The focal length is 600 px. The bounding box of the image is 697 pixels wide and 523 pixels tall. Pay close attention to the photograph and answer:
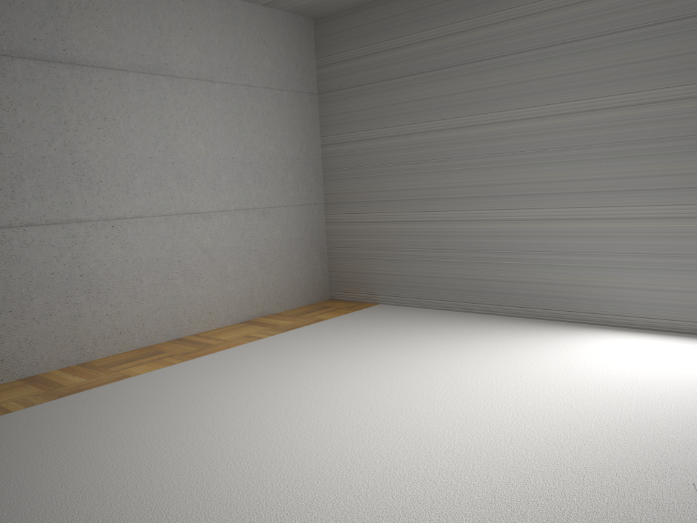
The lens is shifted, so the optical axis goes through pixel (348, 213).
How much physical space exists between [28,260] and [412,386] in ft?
9.50

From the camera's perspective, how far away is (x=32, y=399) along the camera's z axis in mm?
3832

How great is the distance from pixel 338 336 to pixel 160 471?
2.47 metres

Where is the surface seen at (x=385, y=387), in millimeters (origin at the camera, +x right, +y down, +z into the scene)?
(225, 1059, 3655)

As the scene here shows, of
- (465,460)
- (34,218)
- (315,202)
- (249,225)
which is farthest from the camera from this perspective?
(315,202)

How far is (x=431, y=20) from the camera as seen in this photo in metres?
5.72

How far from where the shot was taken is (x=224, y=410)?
3.42 metres

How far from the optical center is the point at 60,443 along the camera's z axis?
10.1 feet

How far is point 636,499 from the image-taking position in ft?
7.32

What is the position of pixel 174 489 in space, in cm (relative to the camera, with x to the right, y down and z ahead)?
(-73, 115, 251)

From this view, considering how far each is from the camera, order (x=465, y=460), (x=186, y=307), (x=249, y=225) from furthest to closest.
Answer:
(x=249, y=225) > (x=186, y=307) > (x=465, y=460)

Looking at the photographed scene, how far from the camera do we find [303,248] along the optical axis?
6514 mm

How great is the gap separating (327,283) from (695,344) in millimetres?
3716

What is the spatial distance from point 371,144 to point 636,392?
3678 millimetres

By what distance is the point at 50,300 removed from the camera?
448 centimetres

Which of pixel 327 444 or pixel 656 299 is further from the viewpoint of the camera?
pixel 656 299

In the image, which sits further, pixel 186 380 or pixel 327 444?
pixel 186 380

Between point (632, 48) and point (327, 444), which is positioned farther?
point (632, 48)

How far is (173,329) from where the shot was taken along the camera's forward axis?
528cm

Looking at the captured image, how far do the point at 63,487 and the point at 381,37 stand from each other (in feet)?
15.9

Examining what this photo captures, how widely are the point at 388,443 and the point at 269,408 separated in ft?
2.79

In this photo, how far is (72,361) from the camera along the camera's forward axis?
15.1 ft

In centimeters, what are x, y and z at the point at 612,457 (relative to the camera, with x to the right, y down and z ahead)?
(113, 105, 257)
